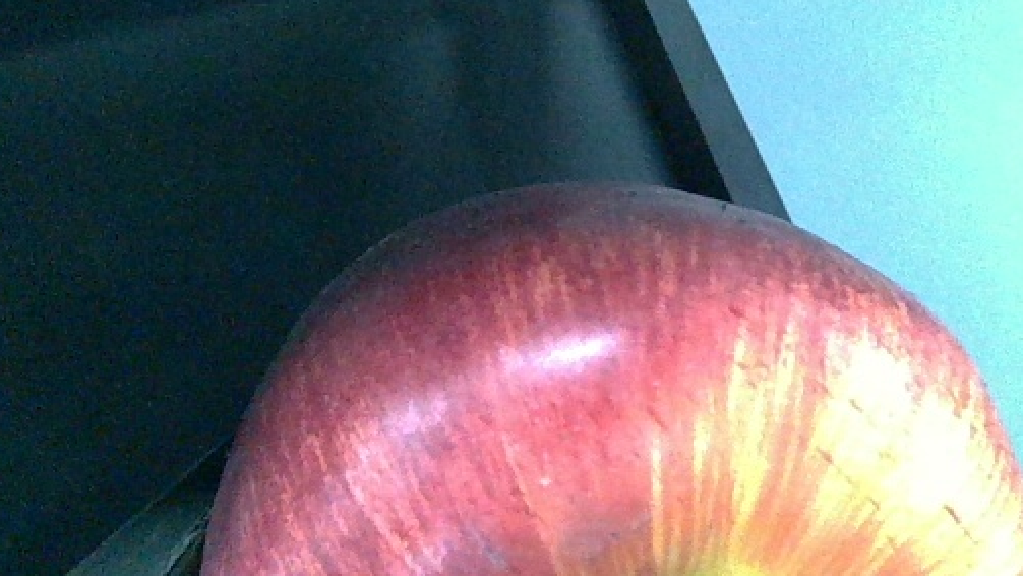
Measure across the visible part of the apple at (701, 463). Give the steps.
True size ≈ 6.6 cm
Edges: (228, 463), (1015, 463)
Apparent size = 1015 - 228 = 787 px
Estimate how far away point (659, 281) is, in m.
0.061
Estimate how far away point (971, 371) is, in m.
0.068
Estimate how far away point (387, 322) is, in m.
0.065
